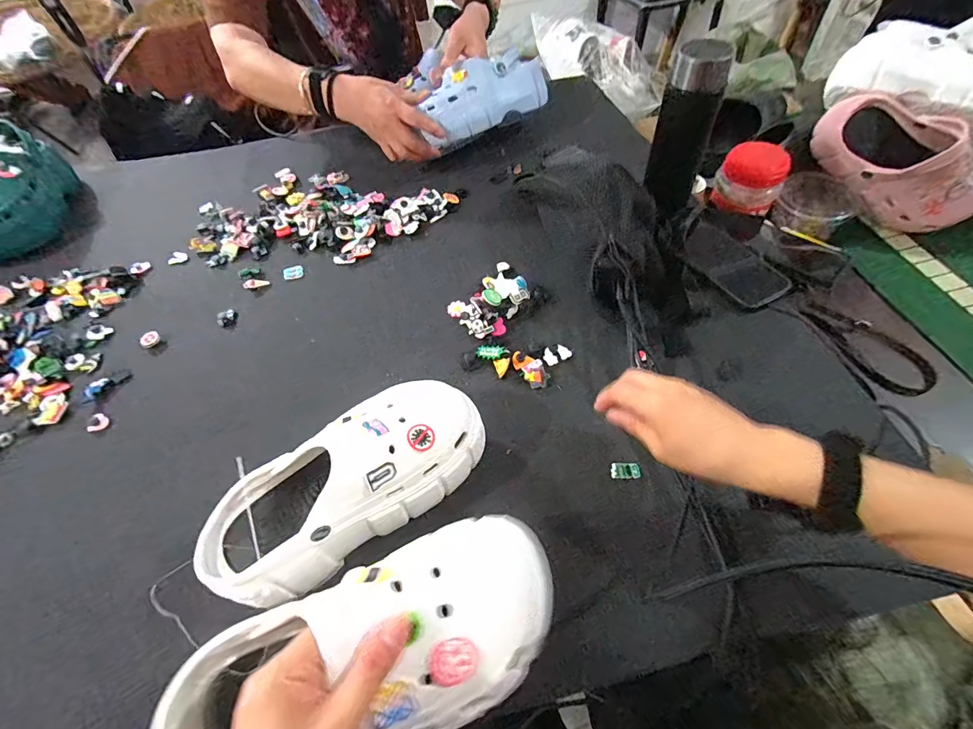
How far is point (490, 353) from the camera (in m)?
0.496
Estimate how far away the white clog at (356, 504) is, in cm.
37.2
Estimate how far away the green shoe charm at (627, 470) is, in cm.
40.6
